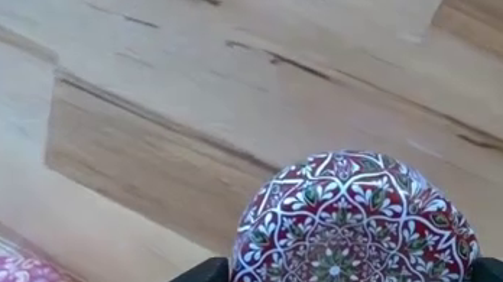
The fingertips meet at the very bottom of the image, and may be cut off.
Question: Please state the horizontal and vertical adjustment that aligns the gripper's axis with the pink patterned holder at column 354, row 274. Use a full sentence.
Answer: In the plane normal to the approach direction, the tool must move to align with the pink patterned holder at column 354, row 274 by 0.002 meters left and 0.003 meters up.

